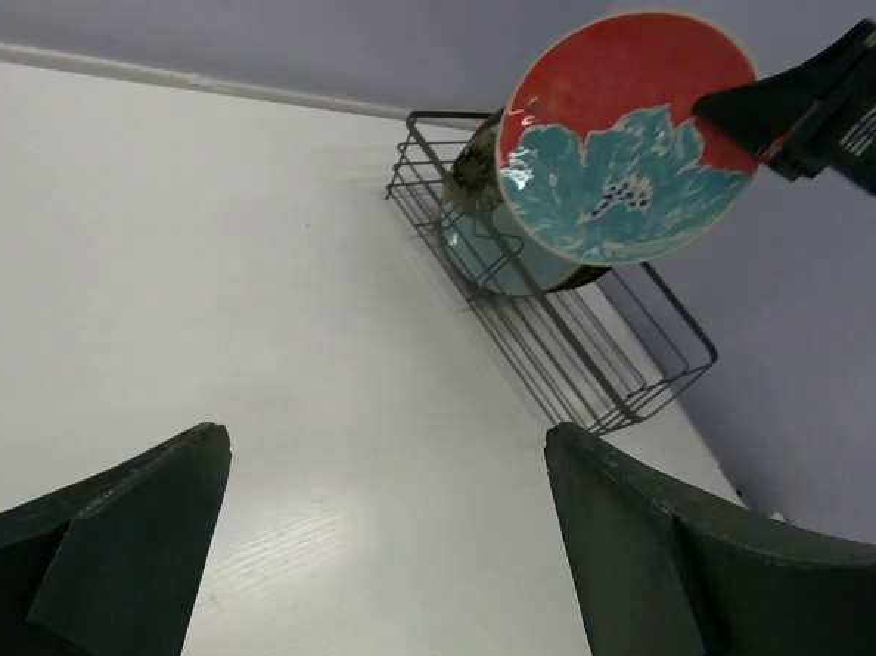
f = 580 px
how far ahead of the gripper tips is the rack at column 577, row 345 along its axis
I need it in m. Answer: 0.28 metres.
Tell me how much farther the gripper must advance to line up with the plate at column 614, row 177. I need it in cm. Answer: 36 centimetres.
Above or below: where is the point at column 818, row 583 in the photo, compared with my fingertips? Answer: Below.
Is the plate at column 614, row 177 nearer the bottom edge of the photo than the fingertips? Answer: No.
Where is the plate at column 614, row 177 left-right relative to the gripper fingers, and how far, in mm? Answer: Right: 186 millimetres.
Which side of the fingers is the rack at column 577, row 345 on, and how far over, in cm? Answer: Right: 17 centimetres.
